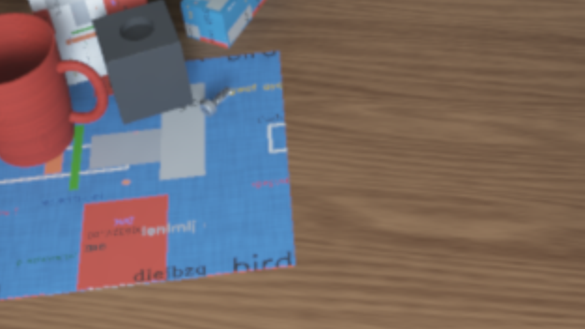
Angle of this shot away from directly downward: 41 degrees
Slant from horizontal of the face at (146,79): 90 degrees
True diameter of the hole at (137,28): 3 cm
